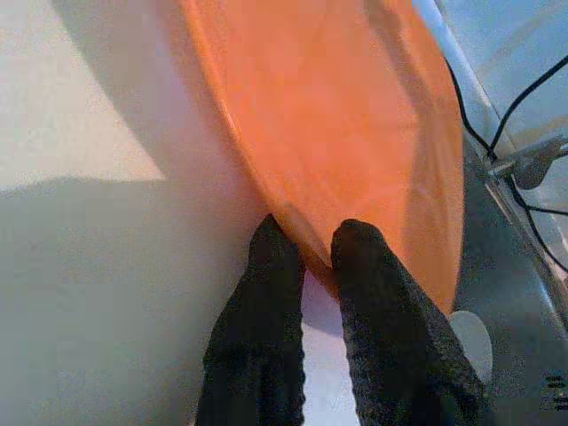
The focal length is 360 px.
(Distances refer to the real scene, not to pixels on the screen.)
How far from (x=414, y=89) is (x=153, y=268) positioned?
181 millimetres

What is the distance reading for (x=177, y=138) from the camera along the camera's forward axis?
100 millimetres

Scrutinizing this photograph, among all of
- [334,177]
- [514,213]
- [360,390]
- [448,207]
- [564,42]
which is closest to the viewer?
[360,390]

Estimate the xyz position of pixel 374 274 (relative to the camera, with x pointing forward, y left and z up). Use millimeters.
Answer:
(74, -19, -12)

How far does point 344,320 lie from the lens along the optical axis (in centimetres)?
7.5

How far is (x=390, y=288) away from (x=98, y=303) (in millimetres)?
59

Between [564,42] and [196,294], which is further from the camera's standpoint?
[564,42]

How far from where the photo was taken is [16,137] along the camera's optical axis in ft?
0.243

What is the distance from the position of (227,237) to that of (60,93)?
5.2cm

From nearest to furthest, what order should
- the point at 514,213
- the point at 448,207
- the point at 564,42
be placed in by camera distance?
the point at 448,207 → the point at 564,42 → the point at 514,213

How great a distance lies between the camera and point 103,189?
82 millimetres

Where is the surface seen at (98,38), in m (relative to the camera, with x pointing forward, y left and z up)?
(0.094, 0.049, 0.047)

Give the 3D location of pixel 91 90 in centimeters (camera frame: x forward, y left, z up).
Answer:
(8.8, 4.8, 3.1)

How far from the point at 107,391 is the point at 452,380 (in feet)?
0.206

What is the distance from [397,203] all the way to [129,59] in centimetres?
12.3

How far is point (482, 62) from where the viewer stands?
430mm

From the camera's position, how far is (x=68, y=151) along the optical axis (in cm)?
8.0

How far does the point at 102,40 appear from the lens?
94mm

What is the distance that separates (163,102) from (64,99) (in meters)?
0.025

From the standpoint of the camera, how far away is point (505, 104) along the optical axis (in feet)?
1.516

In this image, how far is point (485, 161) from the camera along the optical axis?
0.478 m

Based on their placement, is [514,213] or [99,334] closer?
[99,334]

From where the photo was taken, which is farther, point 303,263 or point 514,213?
point 514,213
